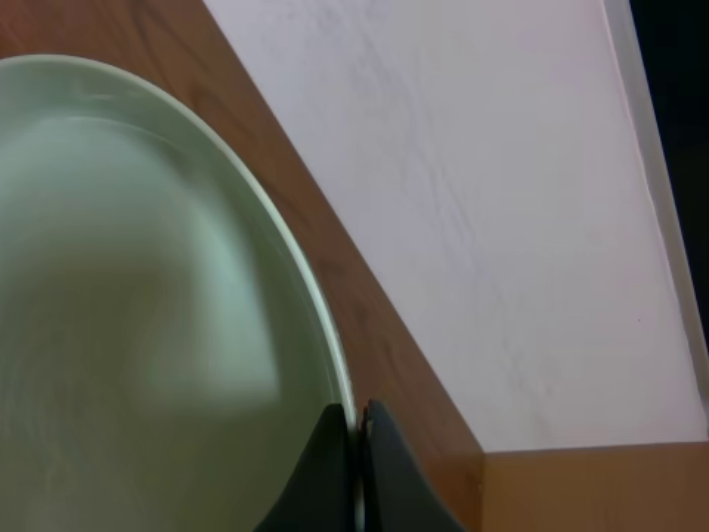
### What depth would a depth sensor at the camera report for pixel [393, 45] (inches)?
19.5 inches.

### What depth would a depth sensor at the camera report for pixel [460, 73] (inches)?
19.7 inches.

### What depth would a depth sensor at the camera report for pixel [76, 352] (inches)?
5.4 inches.

### What depth would a depth sensor at the camera report for pixel [11, 288] (inches)?
5.6 inches.

### What depth would a depth sensor at the camera report for pixel [146, 359] (inches)?
5.1 inches.

### What depth would a depth sensor at the camera report for pixel [331, 161] (inches)?
23.8 inches.

